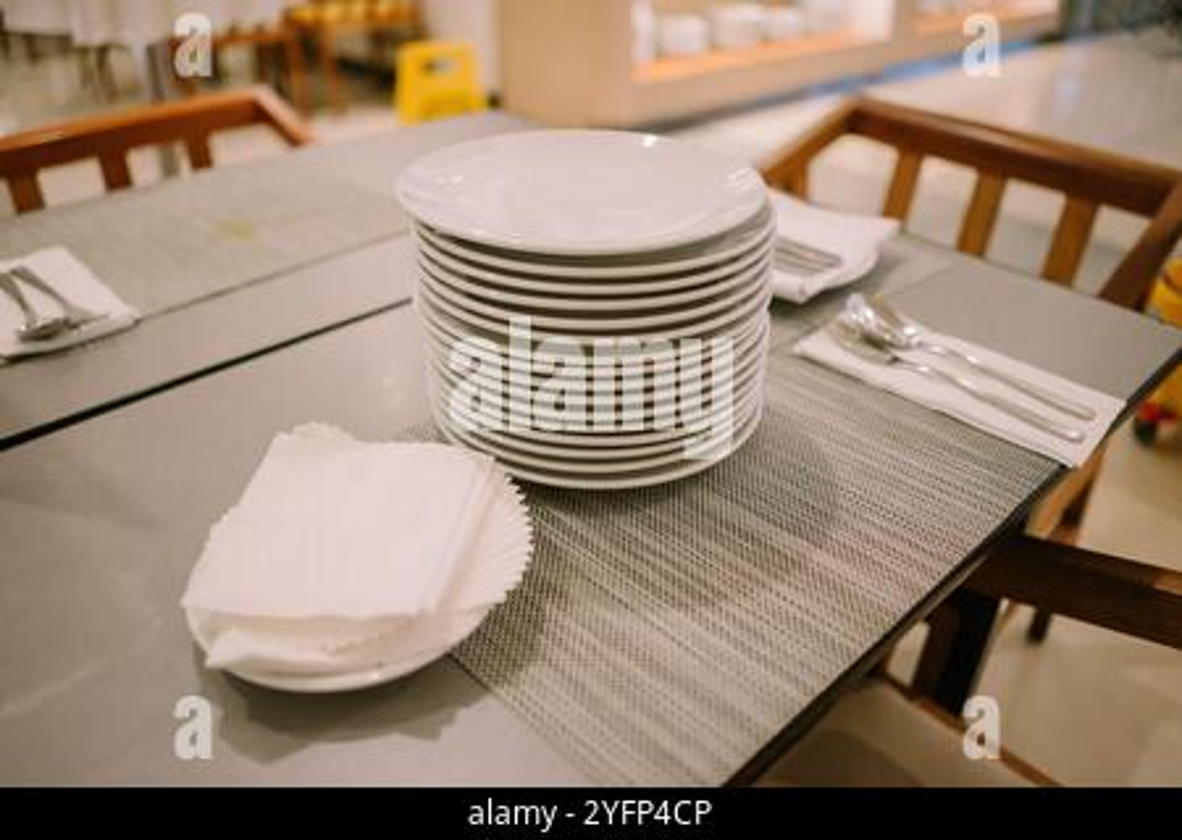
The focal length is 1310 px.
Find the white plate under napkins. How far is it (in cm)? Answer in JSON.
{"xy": [355, 560], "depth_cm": 68.9}
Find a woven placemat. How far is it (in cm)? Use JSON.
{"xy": [739, 576], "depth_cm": 74.2}
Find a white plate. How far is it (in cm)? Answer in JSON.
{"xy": [581, 192], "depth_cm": 78.7}
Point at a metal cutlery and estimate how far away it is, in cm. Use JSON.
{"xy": [960, 381], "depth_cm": 90.6}
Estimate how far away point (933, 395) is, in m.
0.899
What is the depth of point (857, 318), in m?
0.969
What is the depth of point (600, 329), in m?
0.735
